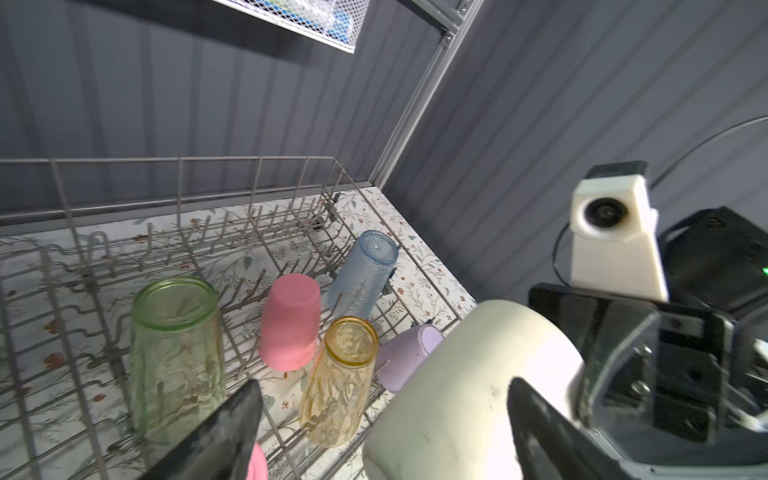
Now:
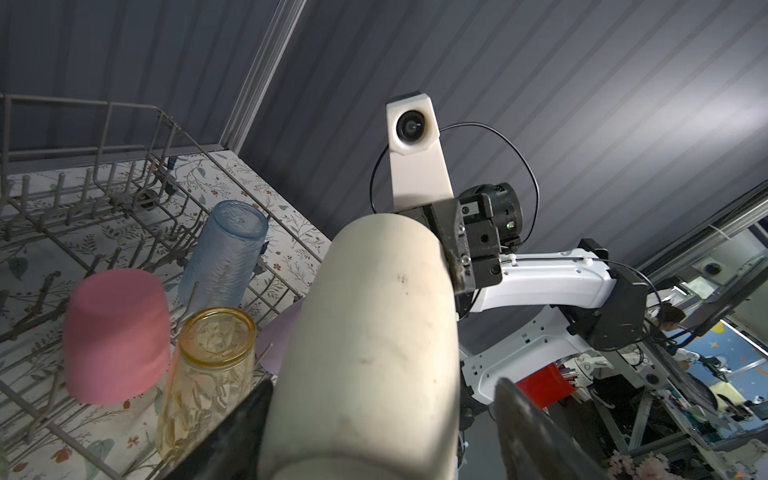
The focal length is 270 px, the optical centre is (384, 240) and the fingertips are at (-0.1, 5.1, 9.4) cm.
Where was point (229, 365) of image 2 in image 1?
[355, 367]
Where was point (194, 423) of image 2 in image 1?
[325, 407]
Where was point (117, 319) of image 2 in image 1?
[292, 310]
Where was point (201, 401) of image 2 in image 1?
[333, 391]
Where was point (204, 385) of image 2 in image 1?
[337, 378]
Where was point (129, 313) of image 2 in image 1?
[299, 307]
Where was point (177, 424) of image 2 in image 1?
[314, 403]
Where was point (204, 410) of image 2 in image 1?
[333, 398]
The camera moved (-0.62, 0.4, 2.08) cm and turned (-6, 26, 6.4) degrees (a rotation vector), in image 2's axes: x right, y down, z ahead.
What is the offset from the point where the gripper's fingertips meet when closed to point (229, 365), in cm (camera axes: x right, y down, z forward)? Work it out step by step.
In image 1: (355, 367)
Lens distortion: small
Without the rotation = (355, 367) rotated by (6, -26, -6.4) degrees = (235, 360)
Disparity in x = 235 - 229 = 6 px, too small to triangulate
Estimated depth ~ 22.7 cm
Right of the camera ~ -13.1 cm
Down from the camera ~ 9.9 cm
From the fingertips = (right, down, depth) - fingertips = (-13.1, 9.9, 22.7) - (-0.1, 5.1, 9.4) = (-13.0, 4.8, 13.3) cm
Between the fingers? no
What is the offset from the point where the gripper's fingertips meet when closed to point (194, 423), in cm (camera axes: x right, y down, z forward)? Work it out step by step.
In image 1: (325, 407)
Lens distortion: small, but non-square pixels can throw off triangulation
Estimated depth ~ 23.8 cm
Right of the camera ~ -16.9 cm
Down from the camera ~ 15.2 cm
From the fingertips = (right, down, depth) - fingertips = (-16.9, 15.2, 23.8) - (-0.1, 5.1, 9.4) = (-16.8, 10.1, 14.4) cm
Between the fingers? no
